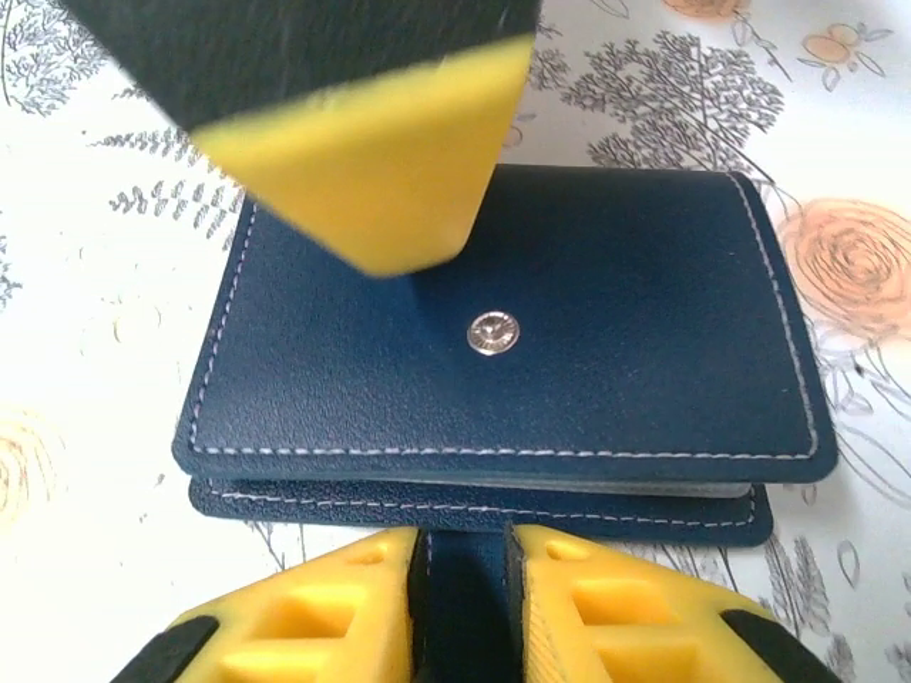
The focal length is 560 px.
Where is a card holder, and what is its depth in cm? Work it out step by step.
Pixel: (656, 377)
Edge pixels: (209, 329), (808, 343)
Span in the image = √((808 - 209)² + (343 - 329)²) = 599 px
Real span ≈ 10.2 cm
Distance = focal length × real span / span in the image = 560 × 10.2 / 599 = 9.5 cm
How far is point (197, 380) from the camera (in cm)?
9.3
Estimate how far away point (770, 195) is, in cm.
13.7
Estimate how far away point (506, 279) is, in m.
0.101
